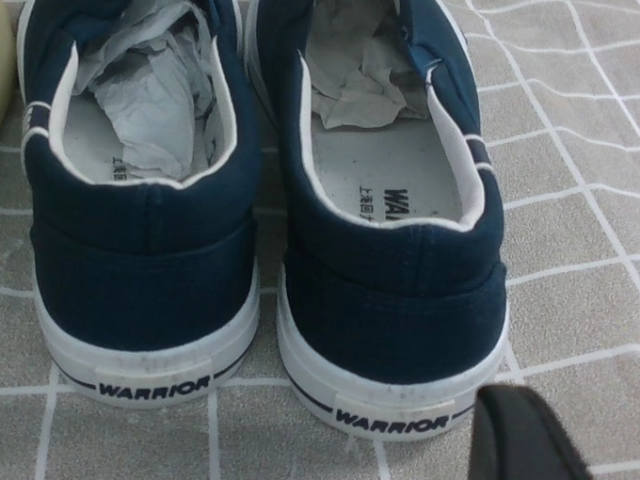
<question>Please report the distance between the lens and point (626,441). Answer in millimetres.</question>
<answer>259</answer>
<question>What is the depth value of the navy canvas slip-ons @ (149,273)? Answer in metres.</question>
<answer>0.220</answer>
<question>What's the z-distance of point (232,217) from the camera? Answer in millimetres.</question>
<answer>227</answer>
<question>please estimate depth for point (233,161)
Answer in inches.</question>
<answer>8.8</answer>
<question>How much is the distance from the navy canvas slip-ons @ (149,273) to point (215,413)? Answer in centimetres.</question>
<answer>5.8</answer>
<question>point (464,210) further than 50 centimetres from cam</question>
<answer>no</answer>
